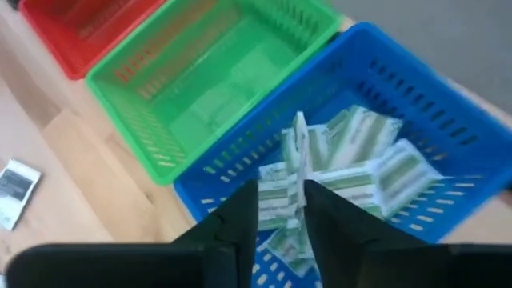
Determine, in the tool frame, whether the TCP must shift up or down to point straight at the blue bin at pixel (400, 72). up
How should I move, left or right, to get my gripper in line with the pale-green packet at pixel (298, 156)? right
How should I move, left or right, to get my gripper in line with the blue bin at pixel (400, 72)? right
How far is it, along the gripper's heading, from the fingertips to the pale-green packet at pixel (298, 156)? ~0.063 meters
